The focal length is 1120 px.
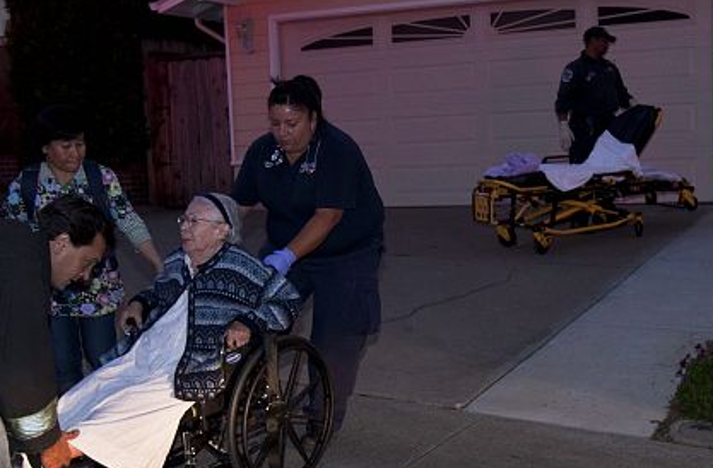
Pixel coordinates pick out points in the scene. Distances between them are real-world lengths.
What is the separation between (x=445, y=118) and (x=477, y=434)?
8.56 m

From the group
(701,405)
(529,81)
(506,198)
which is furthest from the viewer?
(529,81)

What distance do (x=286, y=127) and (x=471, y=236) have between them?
6.50 meters

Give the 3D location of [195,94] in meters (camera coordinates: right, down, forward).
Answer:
(-2.25, -1.95, 15.91)

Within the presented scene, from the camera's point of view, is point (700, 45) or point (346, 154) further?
point (700, 45)

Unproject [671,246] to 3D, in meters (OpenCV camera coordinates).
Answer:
(2.82, 0.11, 9.89)

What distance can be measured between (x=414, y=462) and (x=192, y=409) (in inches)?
51.4

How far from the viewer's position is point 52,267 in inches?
156

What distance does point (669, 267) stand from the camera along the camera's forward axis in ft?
29.8

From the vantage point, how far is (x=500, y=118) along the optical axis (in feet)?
44.8

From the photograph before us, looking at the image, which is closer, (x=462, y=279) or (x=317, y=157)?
(x=317, y=157)

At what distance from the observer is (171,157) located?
15937 mm

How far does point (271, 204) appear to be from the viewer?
542cm

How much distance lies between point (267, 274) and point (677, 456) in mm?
2223

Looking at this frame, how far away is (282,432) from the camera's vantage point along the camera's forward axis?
509 cm

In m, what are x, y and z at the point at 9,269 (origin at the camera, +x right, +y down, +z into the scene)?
(-1.13, 0.11, 3.72)

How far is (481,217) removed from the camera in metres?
9.98

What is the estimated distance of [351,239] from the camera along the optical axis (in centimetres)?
539

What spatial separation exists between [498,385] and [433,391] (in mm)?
397

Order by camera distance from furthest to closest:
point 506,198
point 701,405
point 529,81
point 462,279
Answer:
point 529,81
point 506,198
point 462,279
point 701,405

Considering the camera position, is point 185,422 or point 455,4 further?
point 455,4

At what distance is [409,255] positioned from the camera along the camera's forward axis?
10682 millimetres

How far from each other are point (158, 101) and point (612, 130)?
25.4 feet
